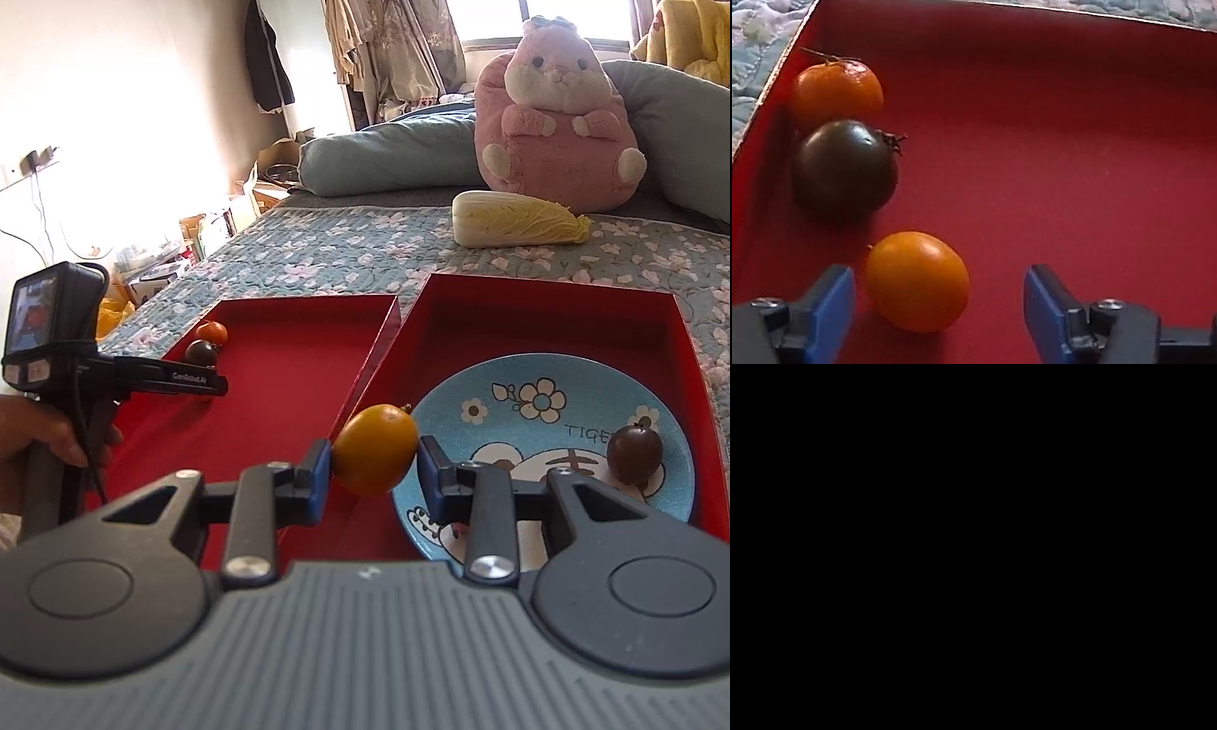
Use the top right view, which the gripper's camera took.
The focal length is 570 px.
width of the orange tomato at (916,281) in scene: 3.3 cm.
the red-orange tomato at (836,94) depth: 21.8 cm.
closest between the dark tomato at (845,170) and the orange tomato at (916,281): The orange tomato.
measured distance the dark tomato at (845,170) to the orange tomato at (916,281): 5.5 cm.
